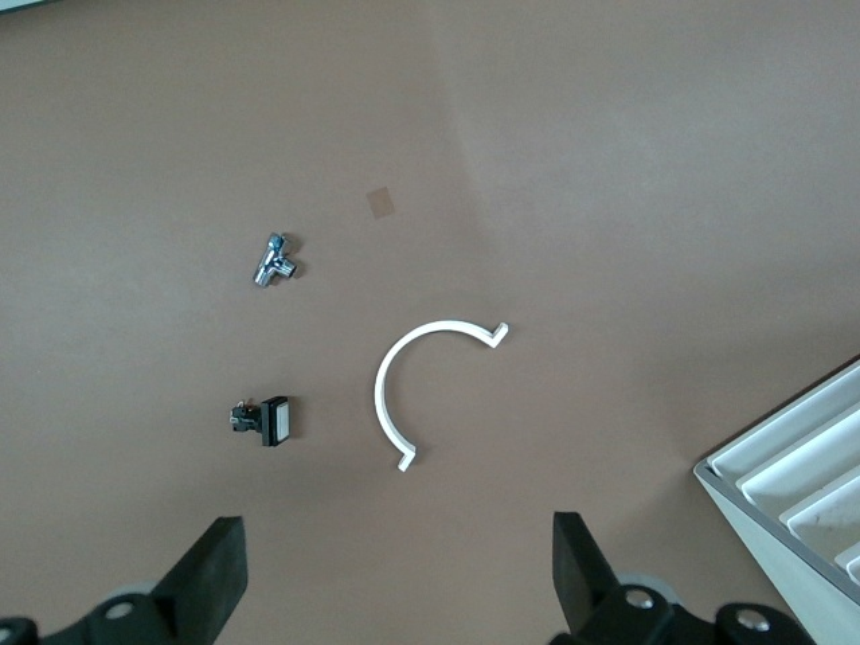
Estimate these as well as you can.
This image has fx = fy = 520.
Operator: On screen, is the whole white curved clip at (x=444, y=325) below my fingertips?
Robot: No.
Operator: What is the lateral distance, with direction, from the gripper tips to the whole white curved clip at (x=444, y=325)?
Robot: That's 20mm right.
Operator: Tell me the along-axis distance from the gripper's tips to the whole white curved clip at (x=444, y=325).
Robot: Around 411mm forward.
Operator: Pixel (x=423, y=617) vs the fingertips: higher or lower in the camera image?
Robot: Pixel (x=423, y=617) is lower in the camera image.
